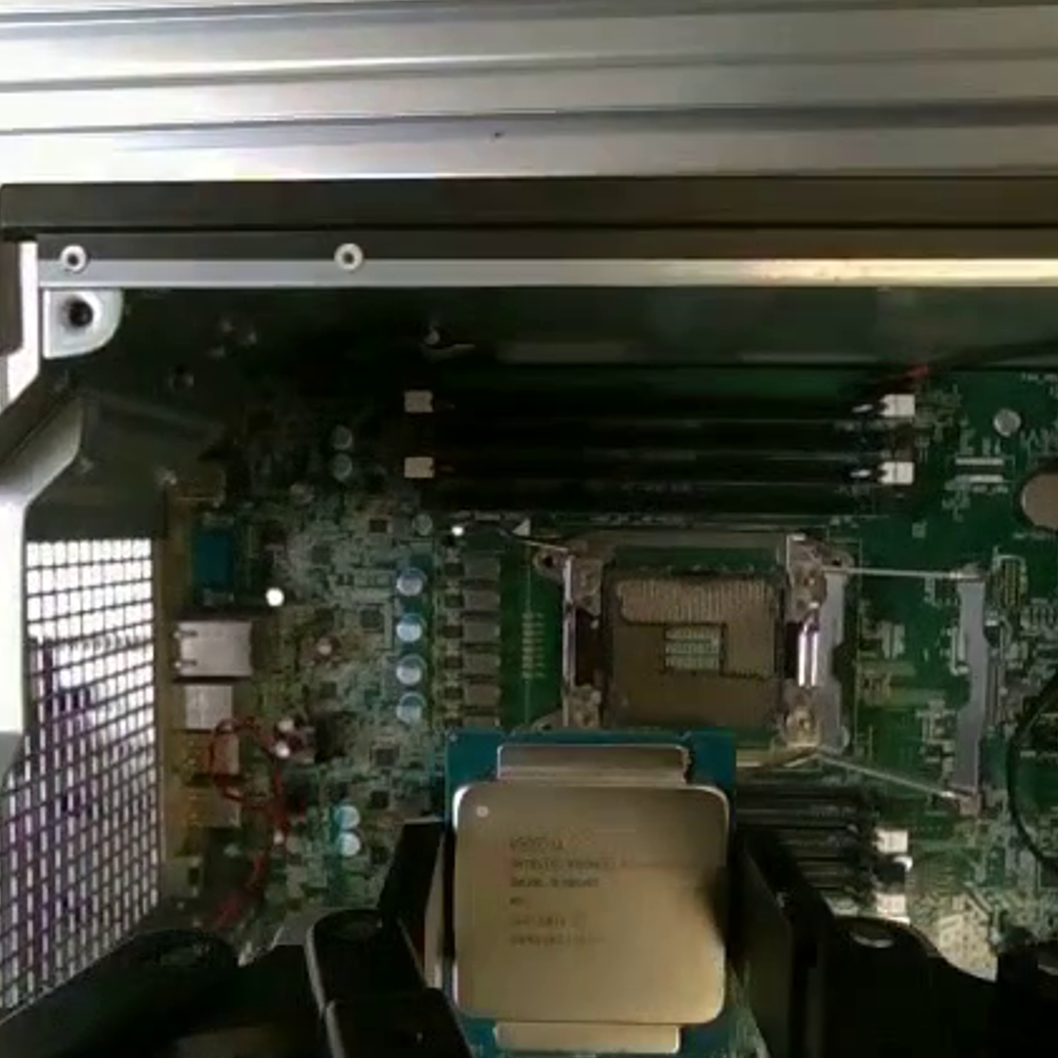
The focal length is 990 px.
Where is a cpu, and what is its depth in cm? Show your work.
Location: (589, 900)
Opposite edges: (590, 740), (590, 1054)
Apparent span = 1054 - 740 = 314 px
Actual span ≈ 4.4 cm
Distance from the camera = focal length * actual span / apparent span = 990 * 4.4 / 314 = 13.9 cm
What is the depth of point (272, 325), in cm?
26.3
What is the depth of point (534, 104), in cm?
31.1
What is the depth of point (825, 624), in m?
0.32
